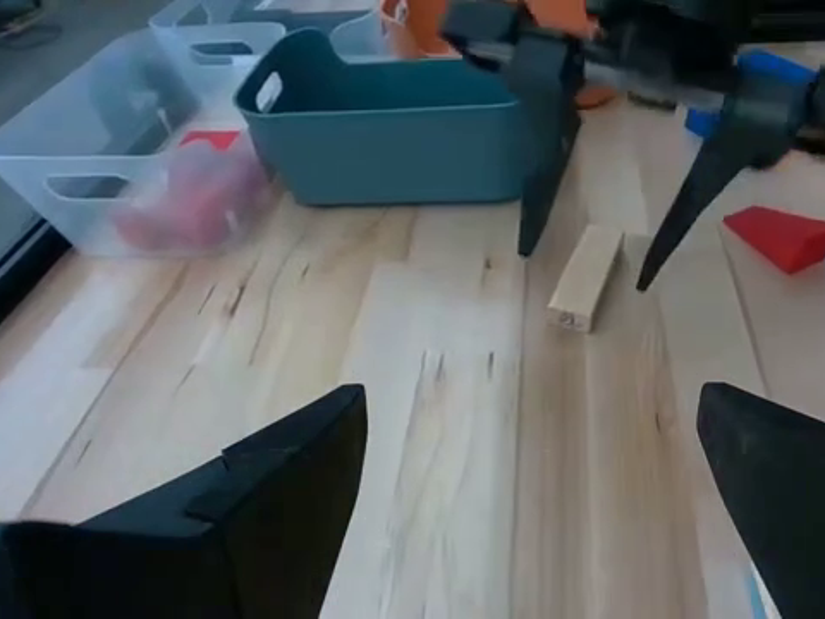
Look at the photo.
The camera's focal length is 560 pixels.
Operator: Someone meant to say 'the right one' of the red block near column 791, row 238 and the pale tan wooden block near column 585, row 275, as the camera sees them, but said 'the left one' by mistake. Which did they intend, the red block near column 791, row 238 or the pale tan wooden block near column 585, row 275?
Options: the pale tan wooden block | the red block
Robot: the red block
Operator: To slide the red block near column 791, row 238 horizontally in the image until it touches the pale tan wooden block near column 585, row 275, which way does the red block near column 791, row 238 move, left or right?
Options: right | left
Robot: left
